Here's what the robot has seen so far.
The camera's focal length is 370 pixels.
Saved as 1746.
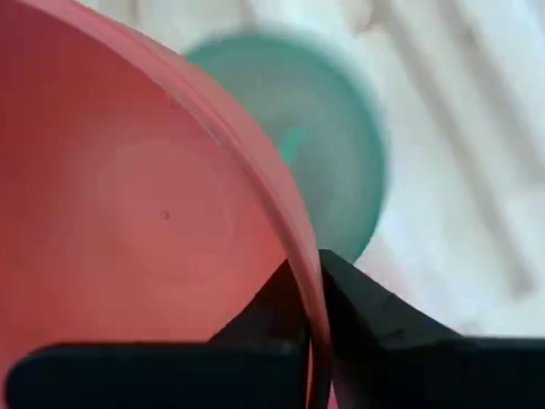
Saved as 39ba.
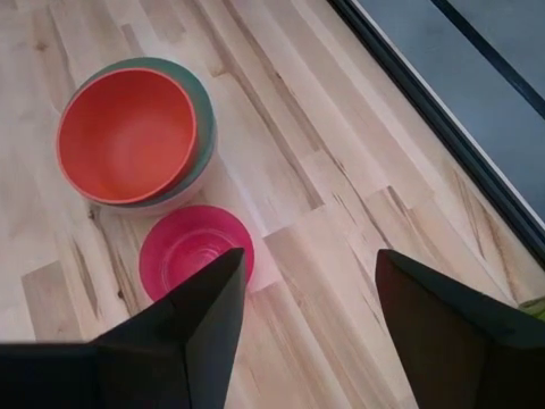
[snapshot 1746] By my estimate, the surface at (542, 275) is 0.241 m from the camera.
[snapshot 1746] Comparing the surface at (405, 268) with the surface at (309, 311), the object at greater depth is the surface at (405, 268).
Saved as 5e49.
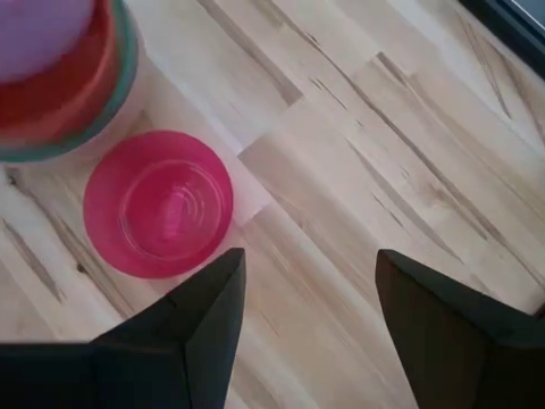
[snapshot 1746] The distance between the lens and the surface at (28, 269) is 0.138 m.
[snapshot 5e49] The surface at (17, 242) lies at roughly 0.329 m from the camera.
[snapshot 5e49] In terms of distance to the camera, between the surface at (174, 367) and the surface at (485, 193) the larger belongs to the surface at (485, 193).
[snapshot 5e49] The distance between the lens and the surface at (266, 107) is 0.348 m.
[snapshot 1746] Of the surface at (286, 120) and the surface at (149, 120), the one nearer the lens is the surface at (149, 120).
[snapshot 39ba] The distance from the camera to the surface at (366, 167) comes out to 0.471 m.
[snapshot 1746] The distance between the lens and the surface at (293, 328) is 0.061 m.
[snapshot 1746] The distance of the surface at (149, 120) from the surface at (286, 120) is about 0.130 m.
